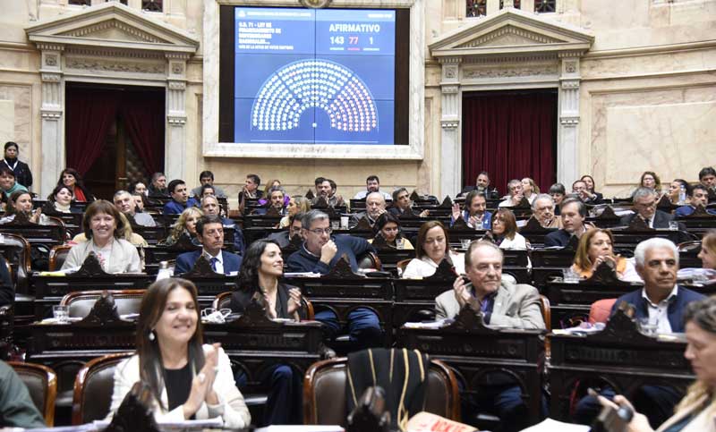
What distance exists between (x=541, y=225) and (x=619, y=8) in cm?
630

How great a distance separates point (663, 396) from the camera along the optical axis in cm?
355

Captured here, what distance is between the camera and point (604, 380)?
366 cm

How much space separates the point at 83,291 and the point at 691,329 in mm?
3846

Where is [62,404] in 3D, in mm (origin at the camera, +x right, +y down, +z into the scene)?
(-1333, 851, 3973)

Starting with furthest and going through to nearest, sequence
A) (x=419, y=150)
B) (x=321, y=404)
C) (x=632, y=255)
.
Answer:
(x=419, y=150) → (x=632, y=255) → (x=321, y=404)

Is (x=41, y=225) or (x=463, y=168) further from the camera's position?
(x=463, y=168)

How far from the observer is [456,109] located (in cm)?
1380

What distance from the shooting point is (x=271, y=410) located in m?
4.20

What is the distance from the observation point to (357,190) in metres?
13.8

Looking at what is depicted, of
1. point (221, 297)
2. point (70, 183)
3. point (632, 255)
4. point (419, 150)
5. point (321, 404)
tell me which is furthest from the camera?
point (419, 150)

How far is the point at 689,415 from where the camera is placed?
8.50 ft

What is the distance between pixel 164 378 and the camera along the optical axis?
321 cm

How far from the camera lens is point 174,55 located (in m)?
13.6

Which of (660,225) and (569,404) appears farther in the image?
(660,225)

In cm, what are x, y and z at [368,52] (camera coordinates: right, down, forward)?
(16, -254, 1370)

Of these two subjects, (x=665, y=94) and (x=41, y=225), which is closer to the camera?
(x=41, y=225)

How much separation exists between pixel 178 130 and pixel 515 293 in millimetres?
9966

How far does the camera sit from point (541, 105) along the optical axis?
14.2 metres

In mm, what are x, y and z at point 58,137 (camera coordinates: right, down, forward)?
(-4477, -1178, 13188)

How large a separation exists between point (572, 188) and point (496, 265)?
799 cm

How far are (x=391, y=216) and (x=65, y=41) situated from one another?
24.5 ft

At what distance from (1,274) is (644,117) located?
9.98 m
